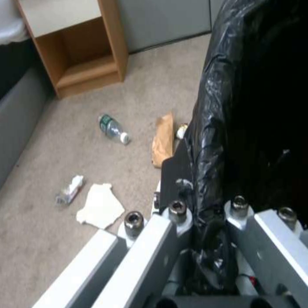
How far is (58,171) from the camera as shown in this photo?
85.0 cm

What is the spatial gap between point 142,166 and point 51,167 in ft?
1.281

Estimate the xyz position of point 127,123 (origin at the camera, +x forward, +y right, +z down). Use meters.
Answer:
(0.941, -0.114, -0.099)

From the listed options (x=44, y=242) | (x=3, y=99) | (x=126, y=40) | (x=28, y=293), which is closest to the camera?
(x=28, y=293)

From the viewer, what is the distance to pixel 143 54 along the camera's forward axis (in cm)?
135.6

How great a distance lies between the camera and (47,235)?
66.9 cm

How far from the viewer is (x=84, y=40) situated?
1.339 meters

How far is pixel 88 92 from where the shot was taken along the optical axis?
1217 millimetres

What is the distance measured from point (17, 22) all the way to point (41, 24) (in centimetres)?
9.8

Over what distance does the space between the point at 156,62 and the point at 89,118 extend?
1.549 feet

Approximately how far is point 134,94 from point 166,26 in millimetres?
469

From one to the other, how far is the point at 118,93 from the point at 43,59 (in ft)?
1.342

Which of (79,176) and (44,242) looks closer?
(44,242)

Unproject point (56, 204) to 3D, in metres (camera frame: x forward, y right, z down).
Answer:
(0.743, -0.332, 0.131)

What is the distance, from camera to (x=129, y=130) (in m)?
0.906

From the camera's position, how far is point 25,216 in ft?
2.446

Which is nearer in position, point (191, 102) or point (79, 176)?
point (79, 176)

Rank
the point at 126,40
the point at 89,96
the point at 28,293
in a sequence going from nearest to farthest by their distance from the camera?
the point at 28,293
the point at 89,96
the point at 126,40

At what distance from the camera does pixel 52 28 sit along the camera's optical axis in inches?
41.02

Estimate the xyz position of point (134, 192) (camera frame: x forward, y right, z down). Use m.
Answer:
(0.688, -0.060, 0.093)

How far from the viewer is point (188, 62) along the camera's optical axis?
116.2 centimetres

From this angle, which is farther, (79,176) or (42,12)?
(42,12)

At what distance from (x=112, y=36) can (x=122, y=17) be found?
0.816 ft
